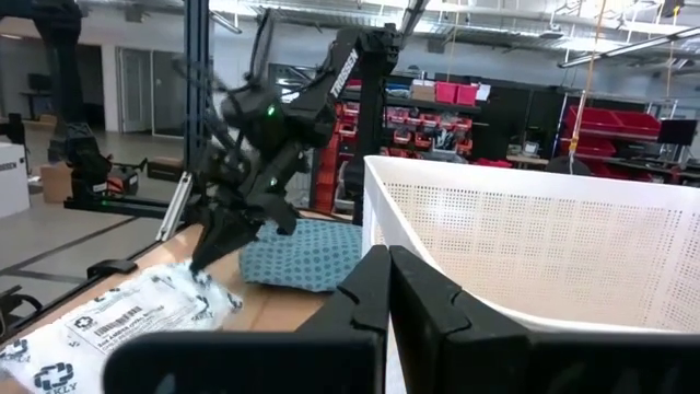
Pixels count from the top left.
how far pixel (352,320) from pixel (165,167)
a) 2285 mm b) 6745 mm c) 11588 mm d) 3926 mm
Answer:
d) 3926 mm
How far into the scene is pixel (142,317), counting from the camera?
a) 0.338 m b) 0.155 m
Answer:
a) 0.338 m
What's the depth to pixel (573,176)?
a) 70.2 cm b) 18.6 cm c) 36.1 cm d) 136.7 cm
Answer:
c) 36.1 cm
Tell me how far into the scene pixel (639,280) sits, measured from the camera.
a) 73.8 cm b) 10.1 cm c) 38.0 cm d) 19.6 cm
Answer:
c) 38.0 cm
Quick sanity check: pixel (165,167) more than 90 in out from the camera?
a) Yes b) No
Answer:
a) Yes
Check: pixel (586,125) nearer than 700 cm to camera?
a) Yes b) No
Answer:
a) Yes
